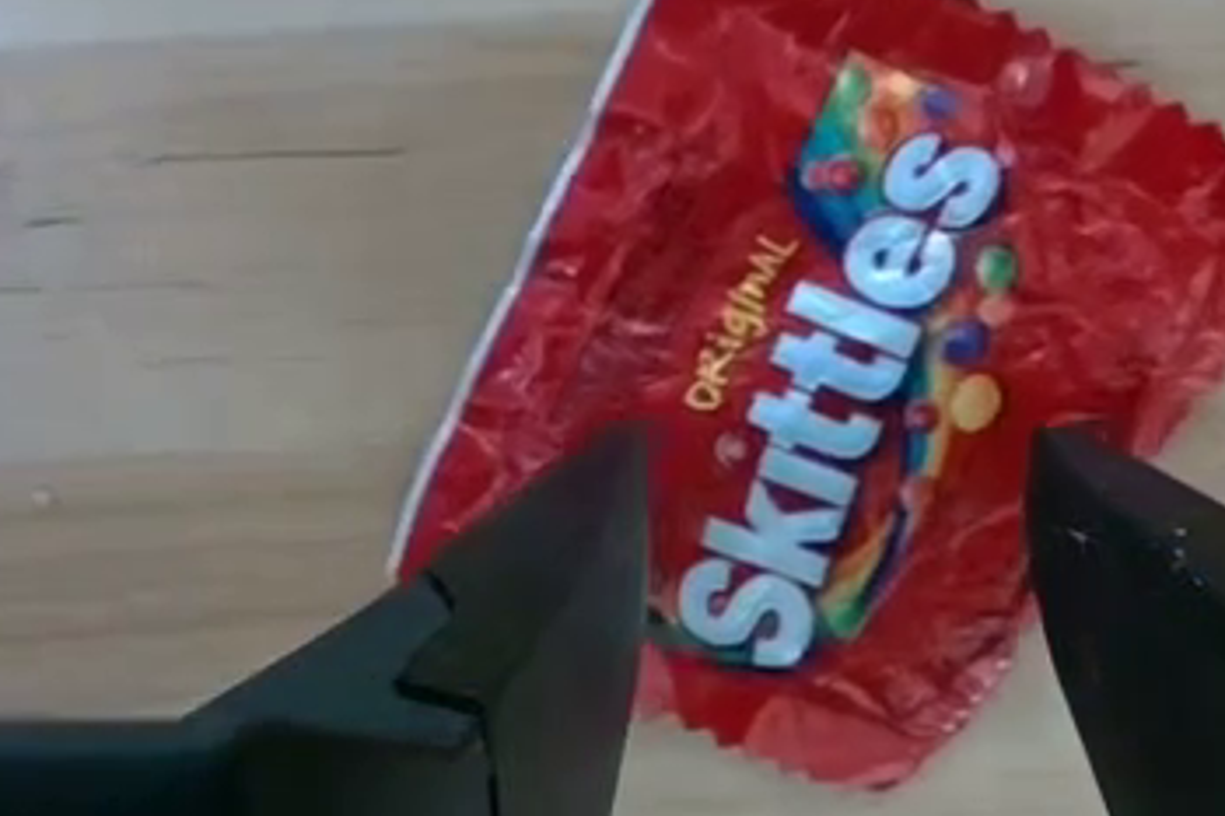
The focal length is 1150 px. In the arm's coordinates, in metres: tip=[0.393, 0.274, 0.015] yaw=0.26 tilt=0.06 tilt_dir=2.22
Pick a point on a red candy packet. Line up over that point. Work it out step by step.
Red candy packet: pixel (838, 408)
Going straight down, the gripper lands at: (867, 461)
Gap right in the picture ~ -0.003 m
Gap up in the picture ~ 0.006 m
Picture right, in the arm's axes = (cos(yaw), sin(yaw)) = (cos(0.26), sin(0.26)) = (0.966, 0.257)
Picture up, in the arm's axes = (-sin(yaw), cos(yaw)) = (-0.257, 0.966)
Move = gap right * picture right + gap up * picture up = -0.003 * (0.966, 0.257) + 0.006 * (-0.257, 0.966) = (-0.004, 0.005) m
Target = tip + move = (0.393, 0.274) + (-0.004, 0.005) = (0.389, 0.279) m
Distance to move = sqrt((-0.004)**2 + 0.005**2) = 0.006 m
Already lined up (within 0.02 m)? 0.006 < 0.02, so yes
